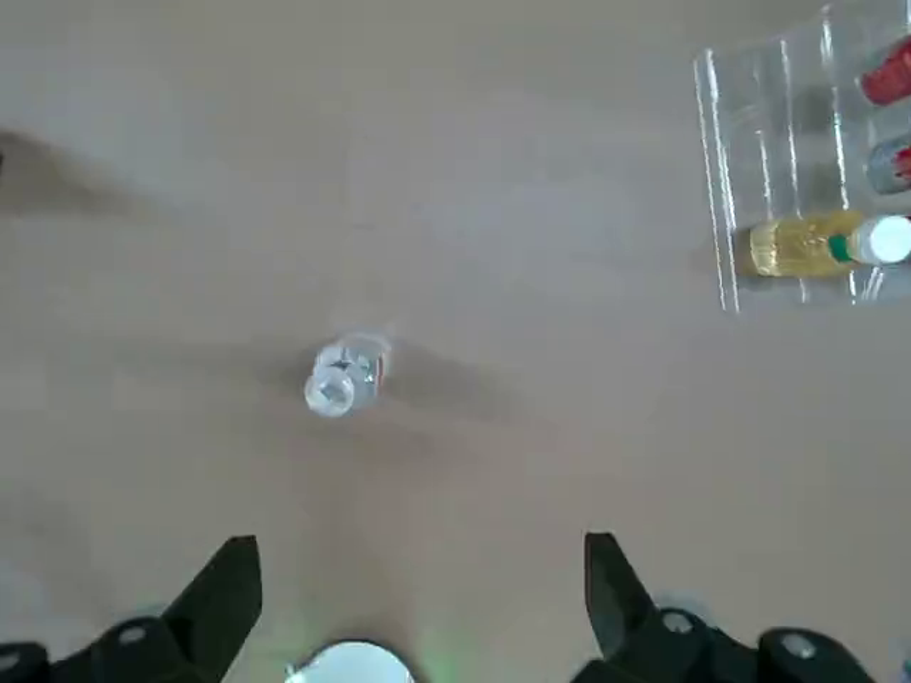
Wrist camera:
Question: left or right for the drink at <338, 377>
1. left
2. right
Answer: 1

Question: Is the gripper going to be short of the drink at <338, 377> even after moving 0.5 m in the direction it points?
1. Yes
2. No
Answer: 2

